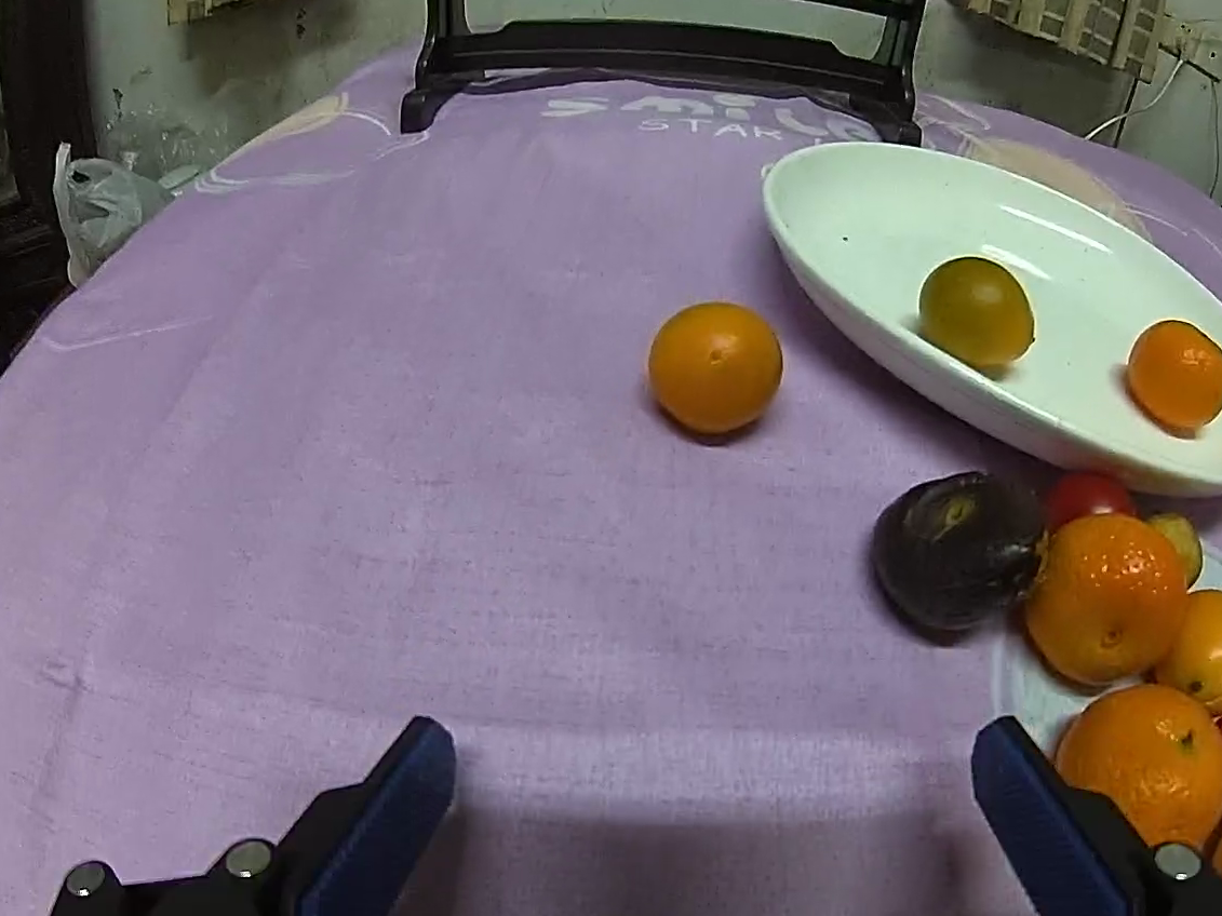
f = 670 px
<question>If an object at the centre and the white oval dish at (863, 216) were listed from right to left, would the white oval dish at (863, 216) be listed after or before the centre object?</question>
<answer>Before</answer>
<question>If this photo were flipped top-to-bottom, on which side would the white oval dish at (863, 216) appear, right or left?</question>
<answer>Right</answer>
